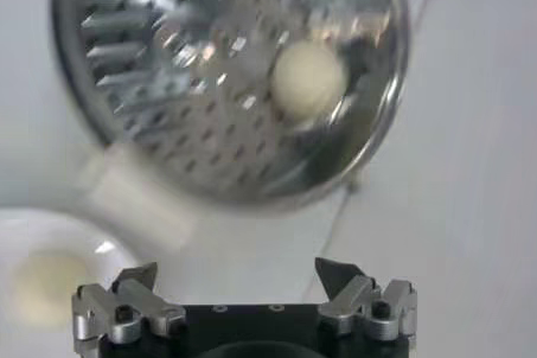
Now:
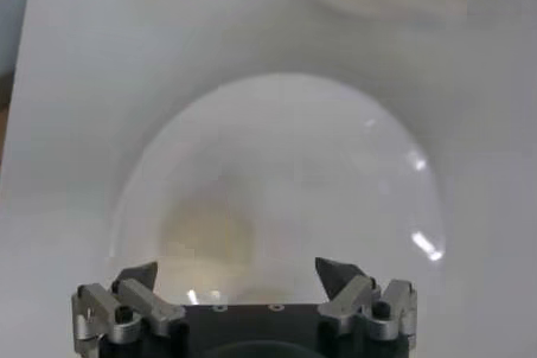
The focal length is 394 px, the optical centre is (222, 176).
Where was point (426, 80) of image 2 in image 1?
[171, 242]
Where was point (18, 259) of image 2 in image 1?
out of view
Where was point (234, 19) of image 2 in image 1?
[15, 154]
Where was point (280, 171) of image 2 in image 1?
[14, 289]
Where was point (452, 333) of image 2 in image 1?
out of view
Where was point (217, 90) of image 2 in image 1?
out of view
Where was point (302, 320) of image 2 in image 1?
on the gripper
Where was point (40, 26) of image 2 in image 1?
out of view
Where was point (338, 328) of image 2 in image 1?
on the gripper
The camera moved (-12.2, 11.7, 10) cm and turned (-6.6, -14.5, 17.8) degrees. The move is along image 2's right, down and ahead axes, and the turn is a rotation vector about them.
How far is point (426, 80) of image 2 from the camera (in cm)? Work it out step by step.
Same point in image 1: (171, 242)
Lens distortion: small
Corrected for the turn = (171, 242) rotated by (6.6, 14.5, -17.8) degrees = (285, 194)
Shift in x = 285 - 426 = -141 px
Pixels from centre = 285 - 222 = 63 px
Depth = (focal length · move right - pixels from centre · move ahead) / shift = (394 · (-12.2) - 63 · 10) / (-141) = (-4806.8 - 630) / (-141) = -5436.8 / (-141) = 38.6 cm
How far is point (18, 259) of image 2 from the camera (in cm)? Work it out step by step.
Same point in image 1: out of view, so can't triangulate
Depth ≈ 32.3 cm
